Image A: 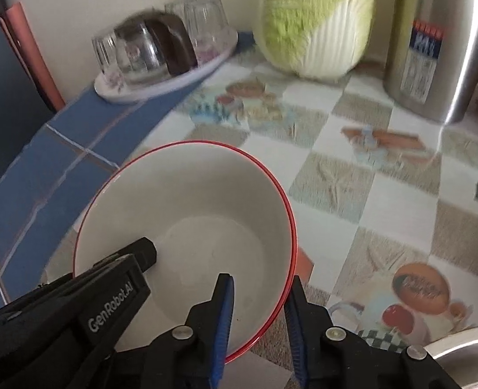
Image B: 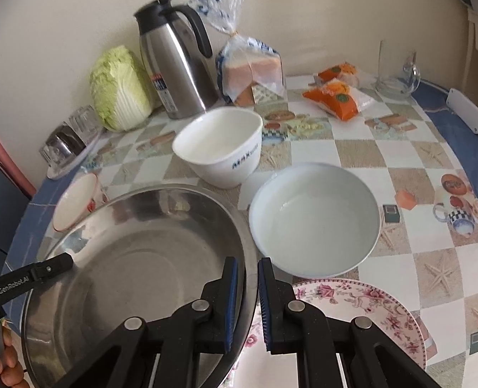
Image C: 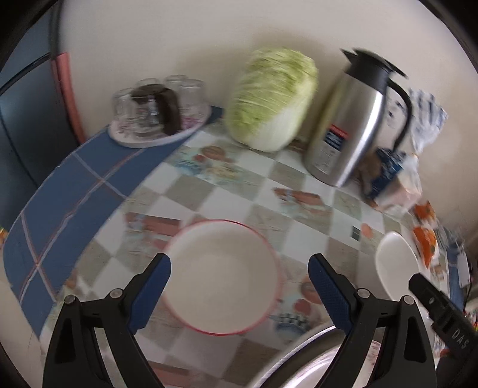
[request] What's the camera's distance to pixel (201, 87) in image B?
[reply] Around 42.1 cm
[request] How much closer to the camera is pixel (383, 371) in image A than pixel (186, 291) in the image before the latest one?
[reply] 9.3 cm
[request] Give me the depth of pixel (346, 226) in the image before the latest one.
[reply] Around 19.0 cm
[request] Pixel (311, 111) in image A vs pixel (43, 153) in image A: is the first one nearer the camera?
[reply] Yes
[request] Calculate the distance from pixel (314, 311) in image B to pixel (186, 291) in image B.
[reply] Around 11.1 cm
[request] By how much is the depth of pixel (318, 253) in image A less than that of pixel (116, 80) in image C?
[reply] 31.5 cm
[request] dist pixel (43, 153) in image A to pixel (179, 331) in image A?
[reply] Around 42.2 cm
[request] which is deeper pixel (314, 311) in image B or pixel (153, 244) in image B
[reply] Pixel (153, 244) in image B
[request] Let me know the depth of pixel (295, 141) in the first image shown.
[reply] Around 26.3 cm
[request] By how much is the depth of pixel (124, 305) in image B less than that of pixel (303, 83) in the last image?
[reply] 7.2 cm
